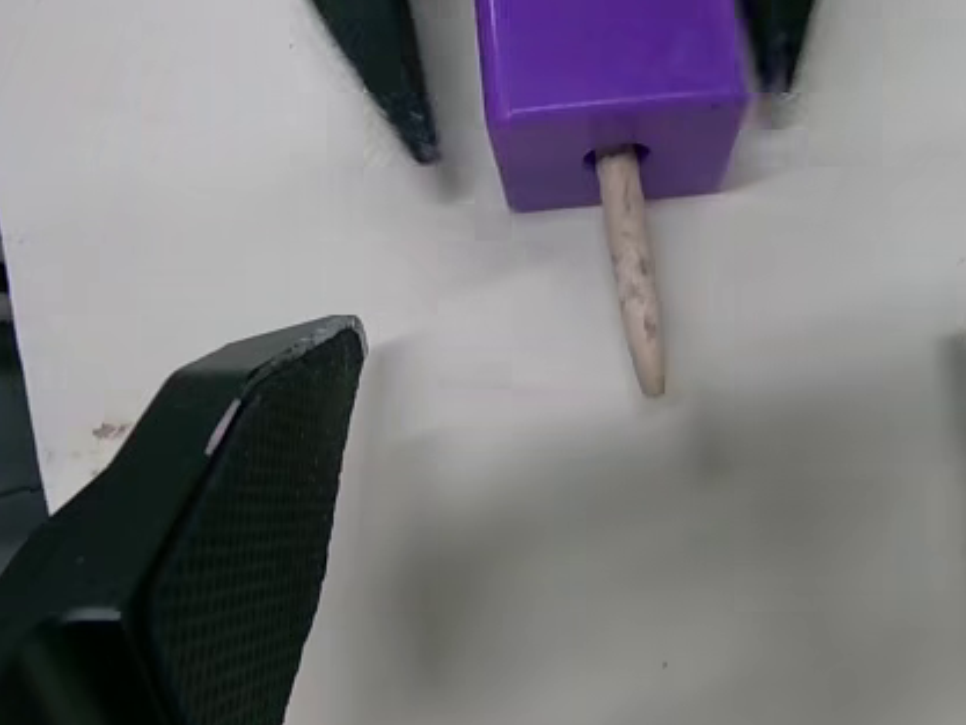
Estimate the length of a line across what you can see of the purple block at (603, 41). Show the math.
True size ≈ 2.8 cm
Opposite edges: (479, 54), (740, 28)
Size in the image = sqrt((740 - 479)^2 + (54 - 28)^2) = 262 px
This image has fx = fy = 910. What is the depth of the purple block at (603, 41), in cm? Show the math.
Depth = focal length * true size / size in the image = 910 * 2.8 / 262 = 9.7 cm
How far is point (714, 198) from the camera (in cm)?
12.2
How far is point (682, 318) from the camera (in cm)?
11.8
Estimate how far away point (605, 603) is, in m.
0.108
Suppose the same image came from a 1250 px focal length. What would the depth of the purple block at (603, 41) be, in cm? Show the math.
Depth = focal length * true size / size in the image = 1250 * 2.8 / 262 = 13.4 cm
